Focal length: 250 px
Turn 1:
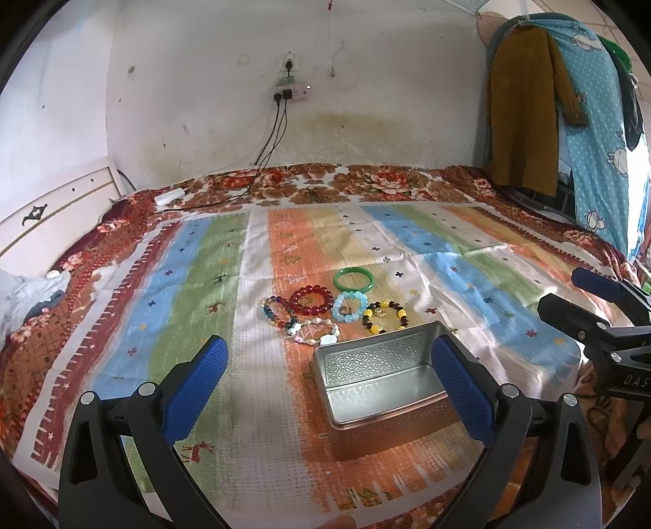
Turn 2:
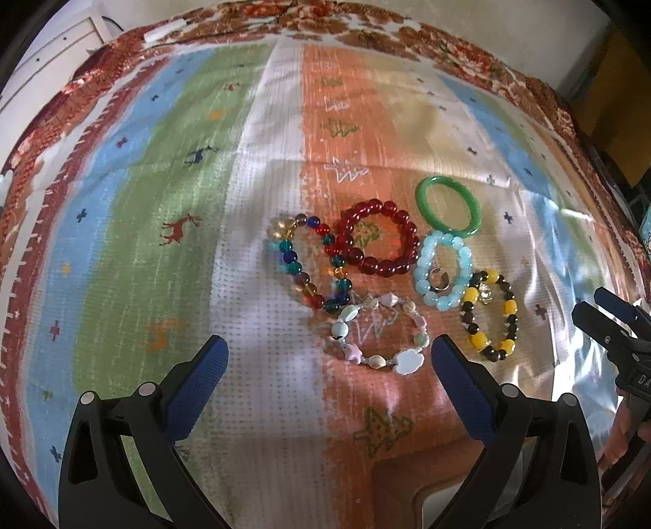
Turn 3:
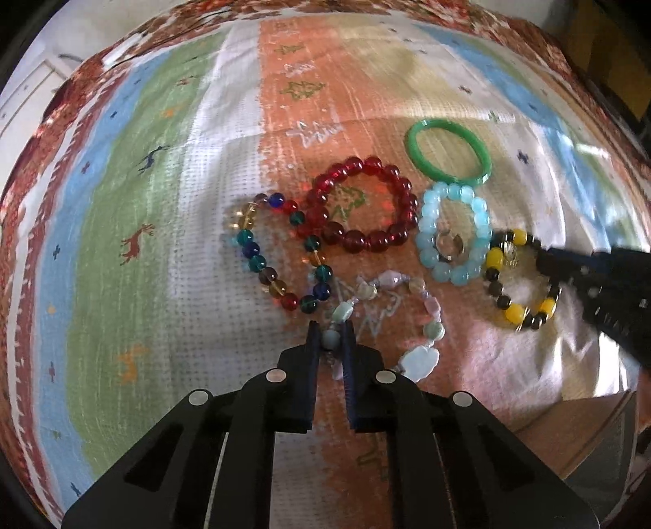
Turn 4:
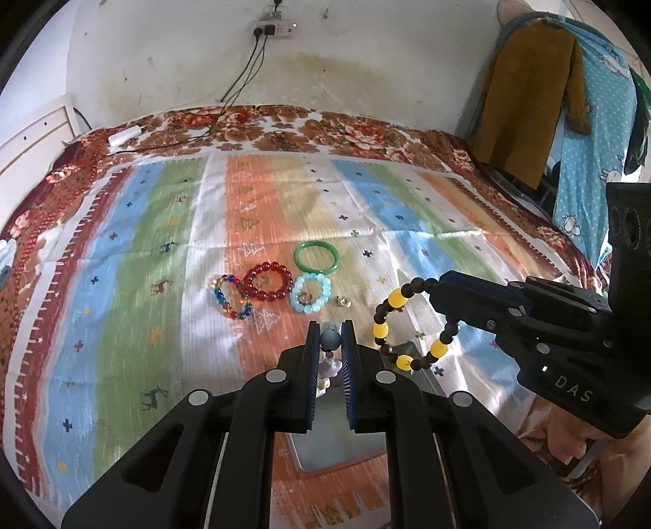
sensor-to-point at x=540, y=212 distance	83.9 centimetres
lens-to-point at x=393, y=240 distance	46.3 centimetres
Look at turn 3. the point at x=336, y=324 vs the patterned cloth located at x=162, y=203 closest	the point at x=336, y=324
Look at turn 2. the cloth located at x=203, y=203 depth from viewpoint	17.6 centimetres
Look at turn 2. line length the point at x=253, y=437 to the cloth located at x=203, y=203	17.0 centimetres
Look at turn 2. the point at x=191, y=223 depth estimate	16.7 centimetres
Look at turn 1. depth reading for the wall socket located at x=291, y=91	86.3 centimetres
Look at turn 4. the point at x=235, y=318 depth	28.8 centimetres
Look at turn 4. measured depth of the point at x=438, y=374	27.1 centimetres
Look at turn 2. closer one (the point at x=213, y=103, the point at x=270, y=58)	the point at x=213, y=103
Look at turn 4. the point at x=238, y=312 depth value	29.6 centimetres
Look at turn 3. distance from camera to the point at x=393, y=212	14.7 centimetres
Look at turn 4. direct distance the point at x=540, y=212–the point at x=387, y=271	102.8 centimetres
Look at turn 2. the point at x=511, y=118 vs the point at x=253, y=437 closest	the point at x=253, y=437
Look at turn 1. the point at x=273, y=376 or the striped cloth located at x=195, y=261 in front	the point at x=273, y=376
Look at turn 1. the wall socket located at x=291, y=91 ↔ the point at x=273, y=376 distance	106.6 centimetres
